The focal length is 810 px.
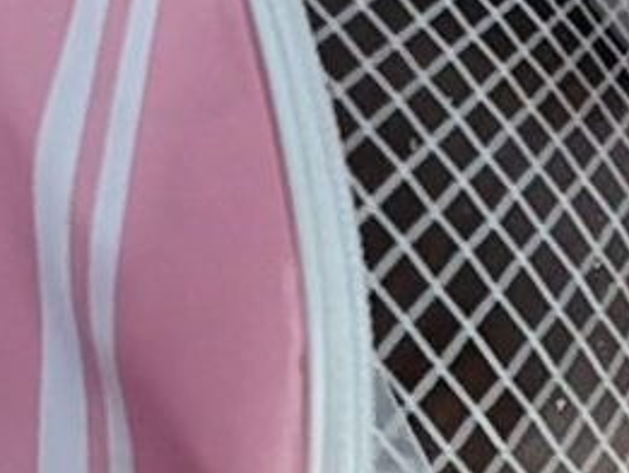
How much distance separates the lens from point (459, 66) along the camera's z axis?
24.0cm

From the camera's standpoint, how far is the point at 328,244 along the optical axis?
3.49 inches

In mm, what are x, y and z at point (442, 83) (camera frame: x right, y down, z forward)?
(38, -46, 237)

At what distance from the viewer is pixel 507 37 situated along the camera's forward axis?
0.817ft

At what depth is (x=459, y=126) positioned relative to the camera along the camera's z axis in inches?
9.27

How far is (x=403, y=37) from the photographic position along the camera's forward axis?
23.5 cm

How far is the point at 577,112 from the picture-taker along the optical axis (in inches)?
9.78

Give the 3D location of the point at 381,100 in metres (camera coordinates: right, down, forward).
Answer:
(0.019, -0.038, 0.226)

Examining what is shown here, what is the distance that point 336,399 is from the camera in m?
0.09

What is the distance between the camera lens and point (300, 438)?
8.7cm

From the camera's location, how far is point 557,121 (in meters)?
0.25
